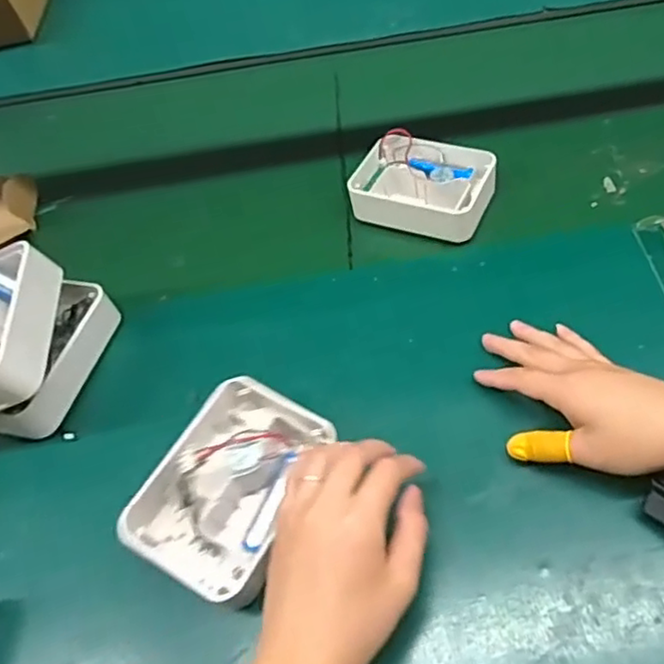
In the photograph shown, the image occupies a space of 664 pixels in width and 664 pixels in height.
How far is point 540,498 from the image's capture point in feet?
1.46

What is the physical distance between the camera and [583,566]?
0.42m

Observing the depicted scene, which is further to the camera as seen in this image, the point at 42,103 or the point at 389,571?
the point at 42,103

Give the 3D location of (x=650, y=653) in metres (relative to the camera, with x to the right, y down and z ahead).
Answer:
(0.193, 0.191, 0.390)

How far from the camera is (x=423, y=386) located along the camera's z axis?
1.685 ft

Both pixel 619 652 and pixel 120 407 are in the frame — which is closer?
pixel 619 652

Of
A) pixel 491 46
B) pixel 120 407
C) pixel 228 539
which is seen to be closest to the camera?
pixel 228 539

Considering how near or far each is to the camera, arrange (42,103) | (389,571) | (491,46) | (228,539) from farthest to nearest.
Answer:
(42,103) → (491,46) → (228,539) → (389,571)

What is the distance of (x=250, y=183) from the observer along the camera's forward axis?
2.338 feet

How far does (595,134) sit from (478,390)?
1.172ft

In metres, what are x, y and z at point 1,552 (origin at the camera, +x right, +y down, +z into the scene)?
(-0.241, 0.159, 0.540)

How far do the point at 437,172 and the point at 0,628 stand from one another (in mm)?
489

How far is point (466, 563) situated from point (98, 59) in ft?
2.71

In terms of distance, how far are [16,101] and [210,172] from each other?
329mm

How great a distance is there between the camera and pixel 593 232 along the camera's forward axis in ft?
1.86

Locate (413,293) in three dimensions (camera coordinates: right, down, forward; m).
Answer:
(0.073, -0.035, 0.560)

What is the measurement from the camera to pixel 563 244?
56.5cm

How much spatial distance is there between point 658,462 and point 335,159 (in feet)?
1.50

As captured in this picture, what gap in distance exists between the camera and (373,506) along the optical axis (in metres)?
0.39

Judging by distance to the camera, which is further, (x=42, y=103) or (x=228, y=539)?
(x=42, y=103)

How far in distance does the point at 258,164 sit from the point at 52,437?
35.4cm

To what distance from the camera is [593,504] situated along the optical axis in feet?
1.42

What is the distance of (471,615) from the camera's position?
42.7cm
